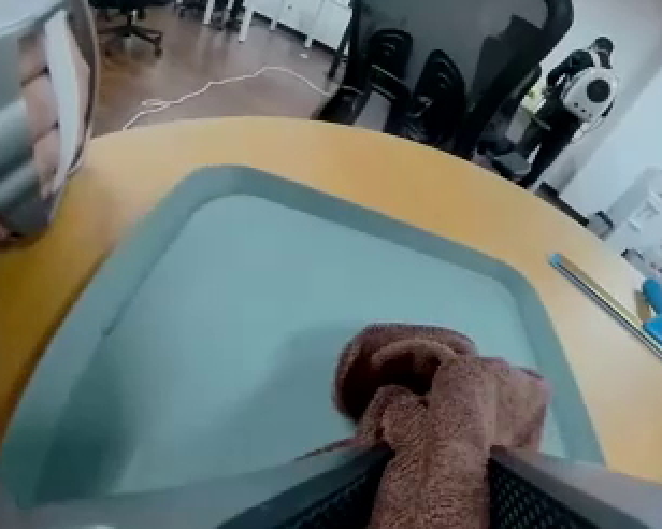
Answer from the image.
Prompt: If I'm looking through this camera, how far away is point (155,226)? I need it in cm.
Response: The camera is 16.2 centimeters from point (155,226).

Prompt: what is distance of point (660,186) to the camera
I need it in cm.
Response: I'd say 223.3 centimeters.

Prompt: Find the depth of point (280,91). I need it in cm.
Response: Estimated at 266.5 centimeters.

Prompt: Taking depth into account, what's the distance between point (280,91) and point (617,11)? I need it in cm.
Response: Looks like 350.7 centimeters.

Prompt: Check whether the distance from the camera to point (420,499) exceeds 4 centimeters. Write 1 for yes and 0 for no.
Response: 1

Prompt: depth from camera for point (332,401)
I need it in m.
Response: 0.135 meters or so.

